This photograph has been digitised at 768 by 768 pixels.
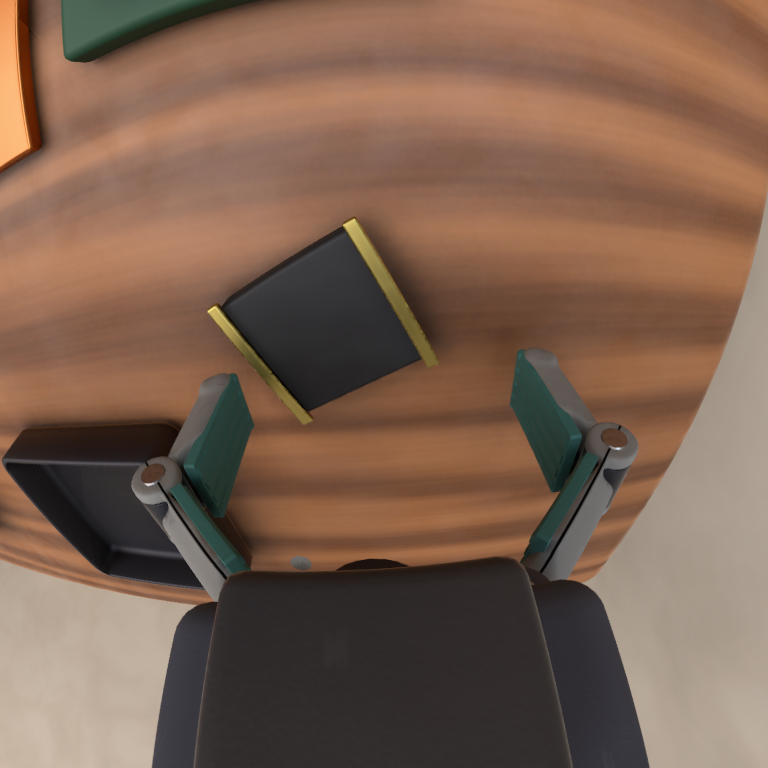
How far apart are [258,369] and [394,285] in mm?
58

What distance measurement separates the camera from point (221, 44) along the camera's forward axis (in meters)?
0.081

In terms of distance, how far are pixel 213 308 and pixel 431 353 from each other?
7.7 centimetres

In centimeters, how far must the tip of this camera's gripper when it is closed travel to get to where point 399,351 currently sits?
1.5

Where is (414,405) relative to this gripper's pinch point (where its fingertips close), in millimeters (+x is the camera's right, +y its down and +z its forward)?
(15, 8, 31)

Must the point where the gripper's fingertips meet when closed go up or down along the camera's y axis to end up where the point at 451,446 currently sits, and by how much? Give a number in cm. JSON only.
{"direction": "down", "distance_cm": 2.8}

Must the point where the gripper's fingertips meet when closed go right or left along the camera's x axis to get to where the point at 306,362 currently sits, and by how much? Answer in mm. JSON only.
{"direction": "left", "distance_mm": 26}

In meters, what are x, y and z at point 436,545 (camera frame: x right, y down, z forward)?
(0.034, 0.105, 0.239)

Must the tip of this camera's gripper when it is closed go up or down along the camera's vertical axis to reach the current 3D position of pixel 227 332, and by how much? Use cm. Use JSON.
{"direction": "up", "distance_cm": 1.9}

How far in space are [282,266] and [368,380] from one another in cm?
5.3

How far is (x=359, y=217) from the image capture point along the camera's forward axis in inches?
4.71

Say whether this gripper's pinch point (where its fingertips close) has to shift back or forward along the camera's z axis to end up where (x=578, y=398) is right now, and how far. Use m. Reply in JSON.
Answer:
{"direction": "back", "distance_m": 0.031}

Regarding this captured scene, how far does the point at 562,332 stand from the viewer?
14.8 centimetres

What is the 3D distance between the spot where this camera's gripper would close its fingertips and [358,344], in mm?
17

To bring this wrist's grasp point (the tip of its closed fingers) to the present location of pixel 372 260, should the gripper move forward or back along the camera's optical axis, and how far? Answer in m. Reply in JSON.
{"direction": "back", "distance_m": 0.021}

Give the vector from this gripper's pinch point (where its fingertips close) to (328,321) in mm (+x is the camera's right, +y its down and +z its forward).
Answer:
(-17, -23, -5)

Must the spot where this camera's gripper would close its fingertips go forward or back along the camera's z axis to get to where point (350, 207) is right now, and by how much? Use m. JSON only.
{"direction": "back", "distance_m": 0.019}

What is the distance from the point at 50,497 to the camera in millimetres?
183

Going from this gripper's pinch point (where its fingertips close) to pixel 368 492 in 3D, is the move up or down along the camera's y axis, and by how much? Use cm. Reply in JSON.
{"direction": "down", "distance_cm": 5.6}

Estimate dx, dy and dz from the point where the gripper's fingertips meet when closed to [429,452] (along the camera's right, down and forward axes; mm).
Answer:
(24, 31, 49)
